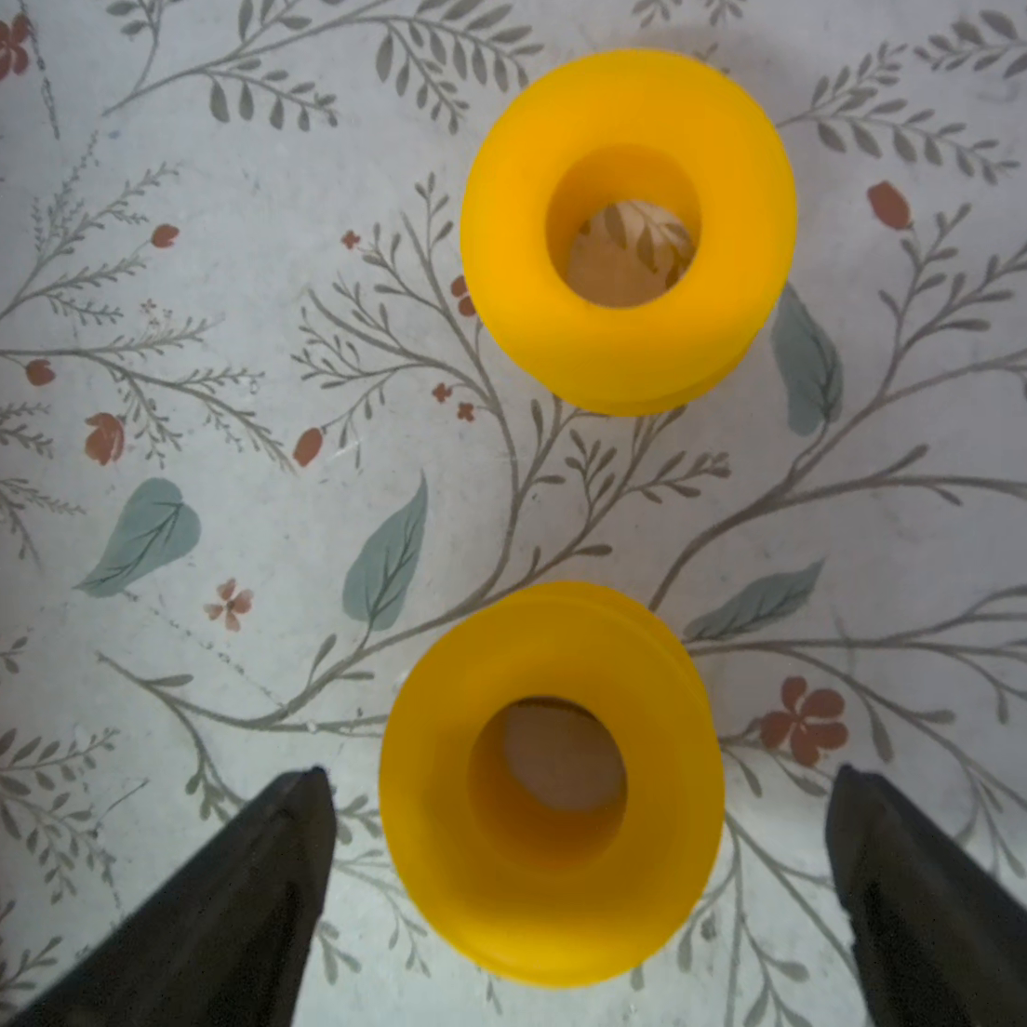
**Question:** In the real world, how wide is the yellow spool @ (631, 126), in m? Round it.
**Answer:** approximately 0.06 meters

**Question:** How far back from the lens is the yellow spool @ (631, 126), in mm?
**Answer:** approximately 109 millimeters

